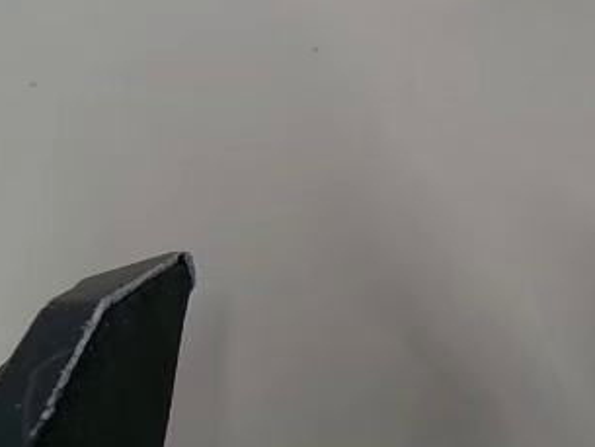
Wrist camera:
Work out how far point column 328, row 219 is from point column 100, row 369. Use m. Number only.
0.064

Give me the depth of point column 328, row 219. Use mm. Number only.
133

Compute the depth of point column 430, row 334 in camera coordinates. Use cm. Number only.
11.9

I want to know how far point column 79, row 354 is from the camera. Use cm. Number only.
7.1

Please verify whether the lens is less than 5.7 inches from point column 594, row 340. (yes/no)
yes

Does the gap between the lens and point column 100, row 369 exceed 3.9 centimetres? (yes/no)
yes

